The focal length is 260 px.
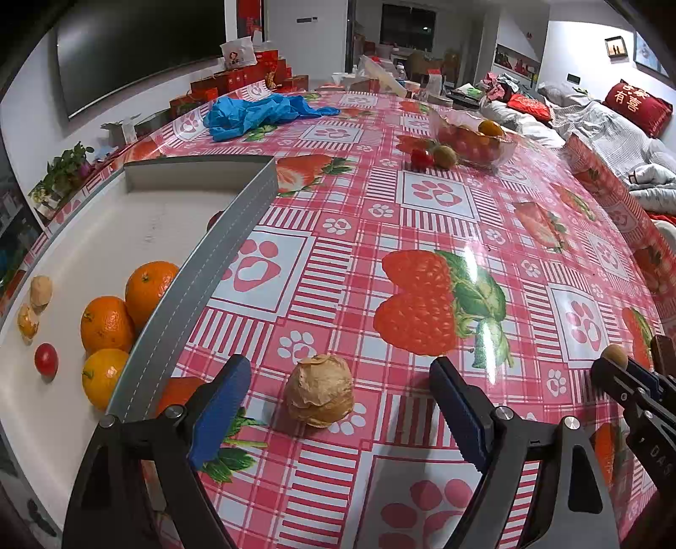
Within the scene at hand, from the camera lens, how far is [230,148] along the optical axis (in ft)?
0.91

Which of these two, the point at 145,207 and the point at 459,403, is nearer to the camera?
the point at 459,403

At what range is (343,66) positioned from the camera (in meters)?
3.05

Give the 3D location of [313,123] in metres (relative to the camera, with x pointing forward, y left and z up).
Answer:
(0.335, 0.041, 0.250)

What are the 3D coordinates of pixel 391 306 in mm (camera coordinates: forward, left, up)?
(143, -29, -10)

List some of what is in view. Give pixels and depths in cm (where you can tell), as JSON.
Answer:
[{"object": "grey-walled tray", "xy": [220, 258], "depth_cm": 14.3}, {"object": "cherry tomato", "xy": [45, 359]}]

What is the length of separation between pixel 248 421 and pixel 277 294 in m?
0.07

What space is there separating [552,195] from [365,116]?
0.32 m

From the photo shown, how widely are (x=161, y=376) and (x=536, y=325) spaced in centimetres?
22.2

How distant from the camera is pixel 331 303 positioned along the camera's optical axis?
5.64 inches

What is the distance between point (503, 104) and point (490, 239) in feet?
8.02

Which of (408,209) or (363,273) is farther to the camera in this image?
(408,209)

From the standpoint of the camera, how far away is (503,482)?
0.04 metres

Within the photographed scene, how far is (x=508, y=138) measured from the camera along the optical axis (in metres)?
0.26

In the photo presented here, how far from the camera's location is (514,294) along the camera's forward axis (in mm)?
151

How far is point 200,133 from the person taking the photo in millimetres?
322

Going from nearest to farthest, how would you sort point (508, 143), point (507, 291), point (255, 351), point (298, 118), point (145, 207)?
1. point (255, 351)
2. point (507, 291)
3. point (145, 207)
4. point (508, 143)
5. point (298, 118)

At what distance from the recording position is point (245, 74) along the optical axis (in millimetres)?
1440
